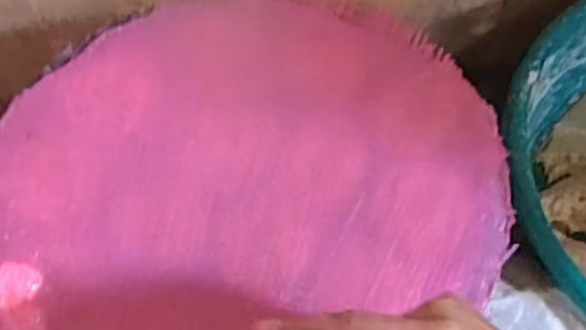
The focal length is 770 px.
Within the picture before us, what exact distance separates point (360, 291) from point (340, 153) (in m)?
0.105

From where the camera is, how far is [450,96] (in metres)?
0.561

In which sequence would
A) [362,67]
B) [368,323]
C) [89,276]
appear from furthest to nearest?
[362,67] → [89,276] → [368,323]

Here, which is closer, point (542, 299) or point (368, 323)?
point (368, 323)

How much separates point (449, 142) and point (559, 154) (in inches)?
12.86

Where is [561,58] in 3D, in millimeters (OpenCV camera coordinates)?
(270, -107, 754)

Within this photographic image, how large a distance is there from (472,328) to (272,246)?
0.189 metres

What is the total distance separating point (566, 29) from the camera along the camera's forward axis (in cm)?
72.4

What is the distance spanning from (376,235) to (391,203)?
26 mm

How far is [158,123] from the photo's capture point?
57.0cm

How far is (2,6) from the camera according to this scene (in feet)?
2.353

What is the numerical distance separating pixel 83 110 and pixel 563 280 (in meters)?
0.397

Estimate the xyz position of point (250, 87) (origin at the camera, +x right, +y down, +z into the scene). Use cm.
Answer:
(-3.0, -5.7, 57.7)

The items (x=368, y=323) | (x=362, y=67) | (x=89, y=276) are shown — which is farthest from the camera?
(x=362, y=67)

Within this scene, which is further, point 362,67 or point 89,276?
point 362,67

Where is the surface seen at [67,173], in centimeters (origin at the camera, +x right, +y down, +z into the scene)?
(-15.4, 0.6, 55.1)

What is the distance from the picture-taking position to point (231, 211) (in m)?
0.531

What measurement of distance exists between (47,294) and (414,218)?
0.243 m

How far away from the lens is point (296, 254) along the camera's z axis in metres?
0.510

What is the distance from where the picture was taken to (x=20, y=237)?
52.4cm

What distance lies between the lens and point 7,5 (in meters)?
0.717

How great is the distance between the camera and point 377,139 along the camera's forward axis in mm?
550
